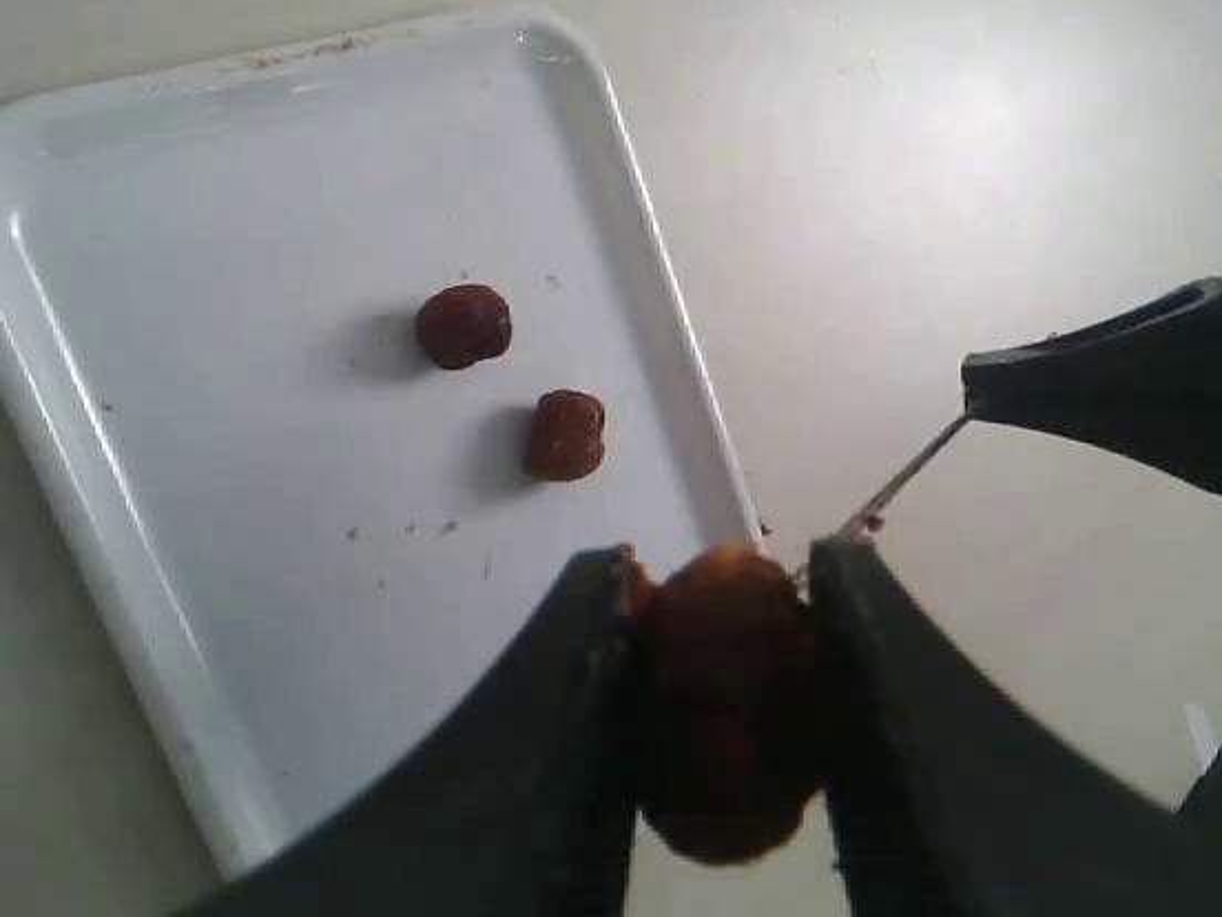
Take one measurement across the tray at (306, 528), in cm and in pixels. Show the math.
Real size: about 19.9 cm
Opposite edges: (57, 511), (680, 299)
Size in the image = sqrt((680 - 57)^2 + (511 - 299)^2) = 658 px
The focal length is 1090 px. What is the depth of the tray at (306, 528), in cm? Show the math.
Distance from the camera = focal length * real size / size in the image = 1090 * 19.9 / 658 = 33.0 cm
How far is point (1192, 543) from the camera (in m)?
0.622
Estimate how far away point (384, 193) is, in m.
0.324
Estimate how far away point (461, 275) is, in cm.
33.8
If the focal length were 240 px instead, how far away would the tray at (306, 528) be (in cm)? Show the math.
Distance from the camera = focal length * real size / size in the image = 240 * 19.9 / 658 = 7.3 cm
